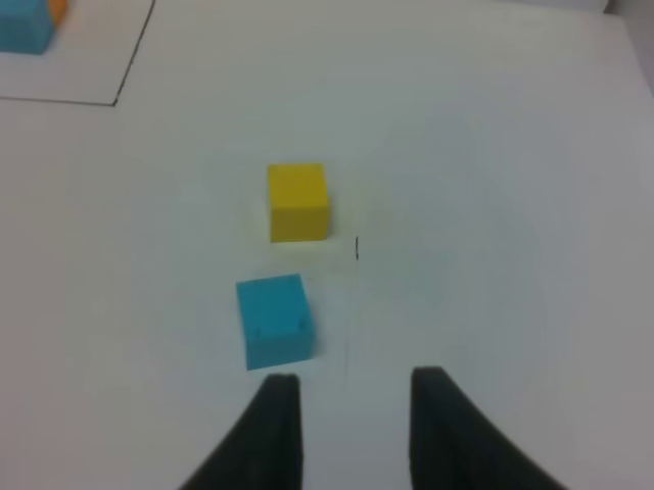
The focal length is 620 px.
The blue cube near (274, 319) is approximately 0.04 m in width.
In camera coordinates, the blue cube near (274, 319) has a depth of 0.36 m.
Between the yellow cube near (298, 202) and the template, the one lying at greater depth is the template.
